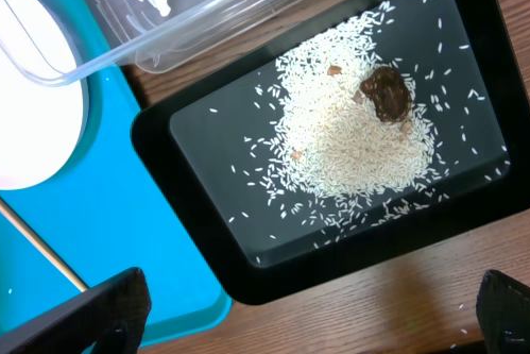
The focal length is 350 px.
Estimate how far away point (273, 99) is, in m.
0.28
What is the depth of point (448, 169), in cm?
28.5
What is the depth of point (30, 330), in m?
0.06
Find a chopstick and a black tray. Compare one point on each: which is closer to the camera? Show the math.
Chopstick: pixel (3, 208), depth: about 33.0 cm
Black tray: pixel (188, 139), depth: about 29.6 cm
Depths: 29.6 < 33.0
Answer: black tray
